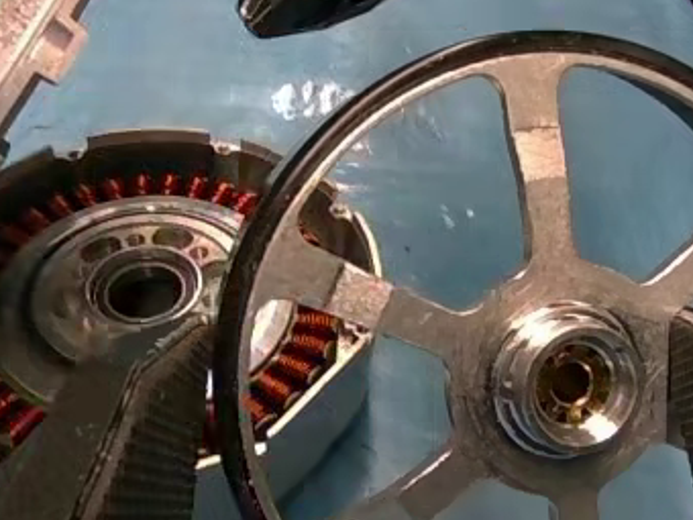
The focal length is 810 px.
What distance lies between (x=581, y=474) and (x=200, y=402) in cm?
4.9

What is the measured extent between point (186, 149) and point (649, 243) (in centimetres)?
12.5

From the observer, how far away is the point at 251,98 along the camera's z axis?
0.259 m

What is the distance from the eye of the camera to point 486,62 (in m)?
0.094

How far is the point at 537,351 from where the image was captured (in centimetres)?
9.6

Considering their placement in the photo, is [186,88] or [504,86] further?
[186,88]

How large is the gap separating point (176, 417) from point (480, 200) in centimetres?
15.4

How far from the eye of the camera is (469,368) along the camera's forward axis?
97 millimetres

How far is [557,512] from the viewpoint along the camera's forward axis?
0.102 metres

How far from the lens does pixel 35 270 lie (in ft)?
0.539

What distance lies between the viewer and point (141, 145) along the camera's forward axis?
18.9 centimetres

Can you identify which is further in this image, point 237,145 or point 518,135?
point 237,145

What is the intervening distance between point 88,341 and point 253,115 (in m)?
0.120

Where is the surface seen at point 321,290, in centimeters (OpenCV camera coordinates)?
(-0.3, 0.4, 9.5)

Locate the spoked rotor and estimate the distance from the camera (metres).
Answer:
(530, 380), 0.095 metres

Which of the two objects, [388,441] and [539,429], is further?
[388,441]

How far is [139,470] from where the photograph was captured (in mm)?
75

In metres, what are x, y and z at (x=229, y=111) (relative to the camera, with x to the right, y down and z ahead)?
(-0.037, -0.046, 0.253)
